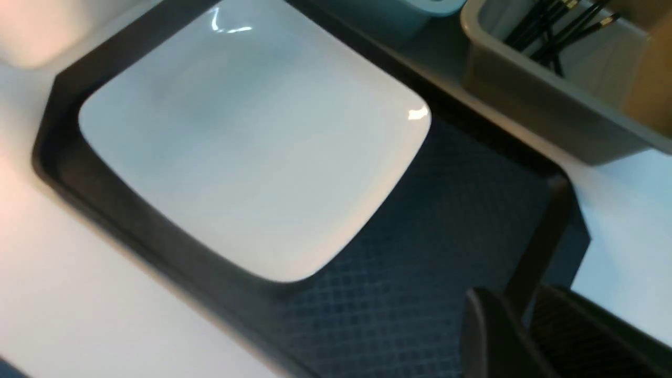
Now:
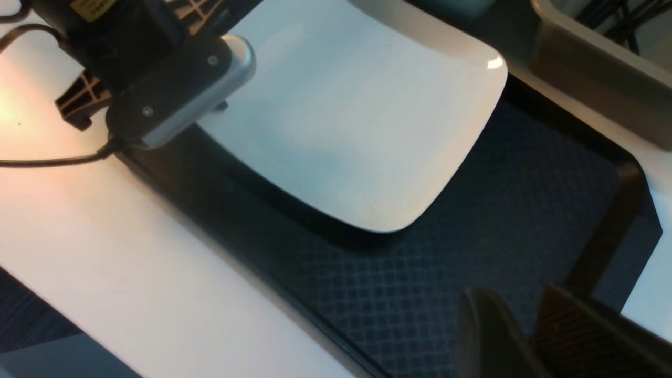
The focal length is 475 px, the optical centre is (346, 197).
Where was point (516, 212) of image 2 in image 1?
[455, 224]
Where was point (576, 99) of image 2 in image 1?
[507, 115]
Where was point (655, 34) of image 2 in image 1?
[578, 55]
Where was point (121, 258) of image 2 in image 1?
[39, 283]
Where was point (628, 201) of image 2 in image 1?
[558, 212]
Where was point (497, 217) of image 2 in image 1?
[437, 229]
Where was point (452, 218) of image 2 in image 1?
[393, 232]
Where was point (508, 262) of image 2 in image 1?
[448, 274]
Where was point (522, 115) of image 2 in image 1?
[455, 130]
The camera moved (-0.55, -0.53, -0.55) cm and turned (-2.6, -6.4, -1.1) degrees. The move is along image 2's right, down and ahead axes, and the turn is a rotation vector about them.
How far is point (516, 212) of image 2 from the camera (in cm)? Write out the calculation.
Match in image 1: (455, 224)
Lens distortion: small
Corrected for the turn = (455, 224) rotated by (2.6, 6.4, 1.1) degrees = (512, 206)
Parallax in y = 206 - 212 = -6 px, too small to triangulate
Estimated depth ≈ 40.8 cm
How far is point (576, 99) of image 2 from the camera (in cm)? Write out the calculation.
Match in image 1: (507, 115)
Lens distortion: small
Corrected for the turn = (507, 115) rotated by (2.6, 6.4, 1.1) degrees = (572, 92)
Parallax in y = 92 - 99 = -7 px, too small to triangulate
Estimated depth ≈ 46.4 cm
